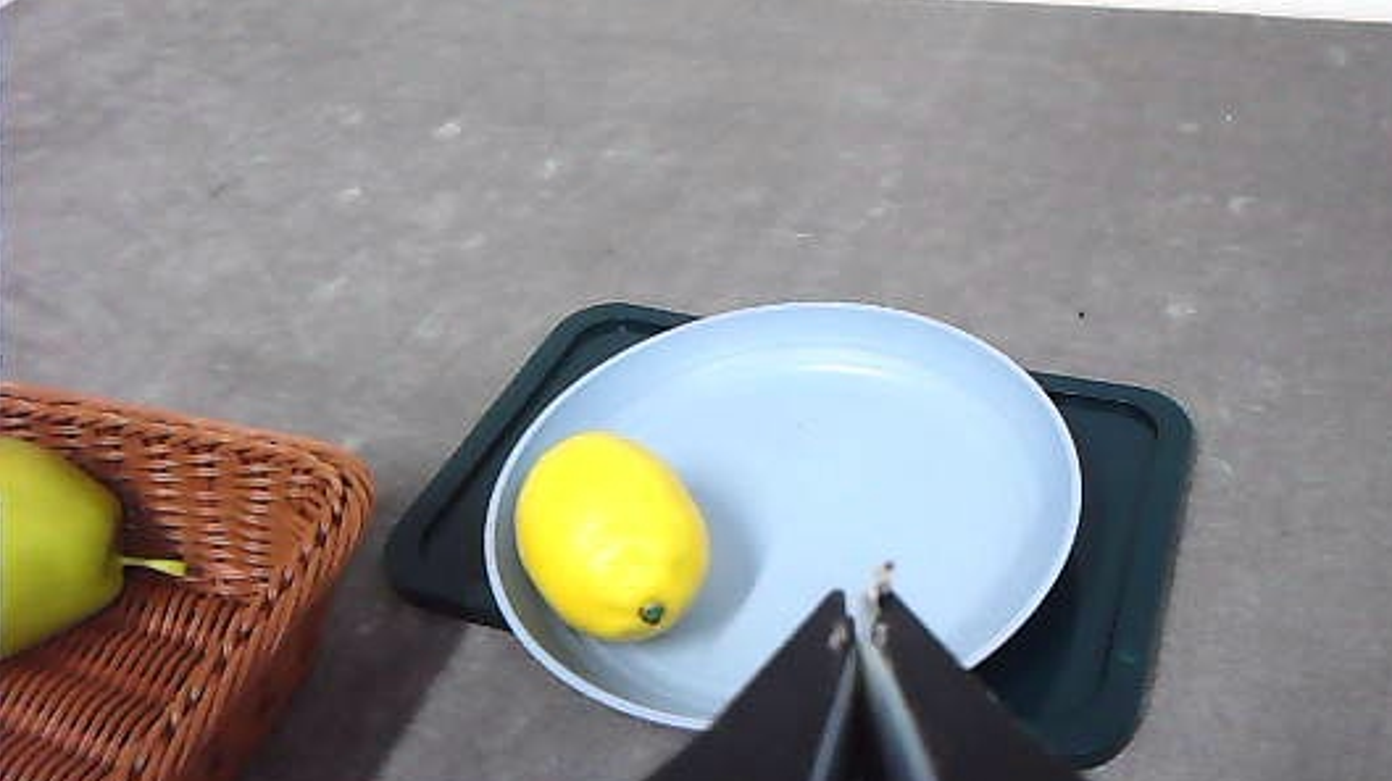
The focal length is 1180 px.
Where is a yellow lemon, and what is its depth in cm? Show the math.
Pixel: (614, 535)
Opposite edges: (536, 463), (684, 612)
Apparent size = sqrt((684 - 536)^2 + (612 - 463)^2) = 210 px
Physical size: about 6.7 cm
Depth = focal length * physical size / apparent size = 1180 * 6.7 / 210 = 37.6 cm
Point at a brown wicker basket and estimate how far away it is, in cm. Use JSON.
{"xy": [180, 637], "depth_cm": 40.3}
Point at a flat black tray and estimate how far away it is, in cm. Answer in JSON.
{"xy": [1114, 558], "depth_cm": 40.0}
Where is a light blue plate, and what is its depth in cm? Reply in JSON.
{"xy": [867, 440], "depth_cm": 44.1}
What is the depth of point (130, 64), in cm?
76.0
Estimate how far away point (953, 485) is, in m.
0.420
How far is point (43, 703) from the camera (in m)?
0.383
